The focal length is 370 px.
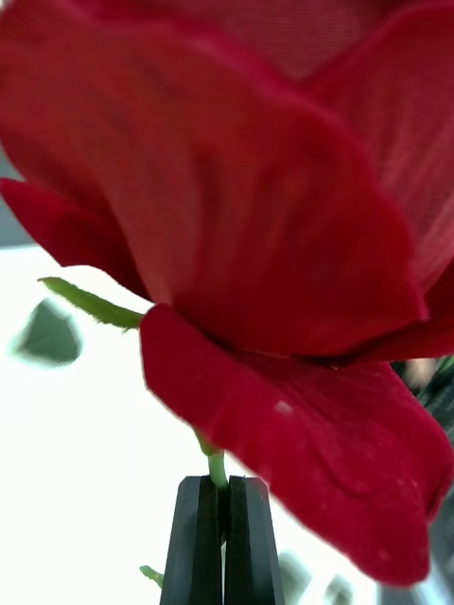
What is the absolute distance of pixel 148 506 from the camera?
409mm

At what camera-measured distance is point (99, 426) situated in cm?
43.6

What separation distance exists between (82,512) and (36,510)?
44 millimetres

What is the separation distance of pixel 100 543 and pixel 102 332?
0.913 ft

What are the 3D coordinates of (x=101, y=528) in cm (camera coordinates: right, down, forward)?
(-12.1, 22.2, 36.0)

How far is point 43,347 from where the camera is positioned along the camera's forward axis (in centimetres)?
44.5

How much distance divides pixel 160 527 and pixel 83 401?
0.167m

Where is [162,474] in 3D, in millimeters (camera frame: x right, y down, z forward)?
(-76, 208, 448)

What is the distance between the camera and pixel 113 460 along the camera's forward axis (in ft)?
1.374

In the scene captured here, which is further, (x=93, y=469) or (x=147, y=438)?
(x=147, y=438)

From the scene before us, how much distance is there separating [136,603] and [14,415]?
215 mm

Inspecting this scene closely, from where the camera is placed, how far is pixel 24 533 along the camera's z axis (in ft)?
1.040

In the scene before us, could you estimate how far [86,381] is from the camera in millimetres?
469

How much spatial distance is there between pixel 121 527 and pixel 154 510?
45mm

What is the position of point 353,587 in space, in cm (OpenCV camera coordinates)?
(18.0, 40.1, 51.5)

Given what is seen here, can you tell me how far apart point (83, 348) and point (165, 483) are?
0.676 ft

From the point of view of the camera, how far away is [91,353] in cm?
50.5

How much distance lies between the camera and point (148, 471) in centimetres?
43.7

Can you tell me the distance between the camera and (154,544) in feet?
1.257
